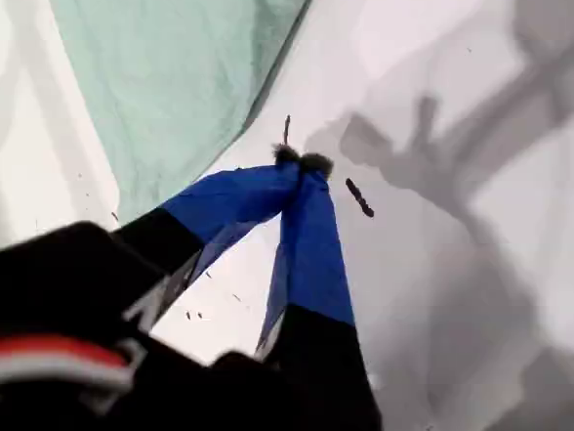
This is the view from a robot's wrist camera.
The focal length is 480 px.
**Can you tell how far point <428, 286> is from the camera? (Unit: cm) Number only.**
17.0

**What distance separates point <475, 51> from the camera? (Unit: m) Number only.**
0.142

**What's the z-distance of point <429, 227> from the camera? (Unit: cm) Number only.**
16.5

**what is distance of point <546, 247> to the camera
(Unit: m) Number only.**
0.144

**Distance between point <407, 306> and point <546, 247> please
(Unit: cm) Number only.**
5.3

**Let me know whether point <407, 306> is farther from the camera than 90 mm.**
Yes.

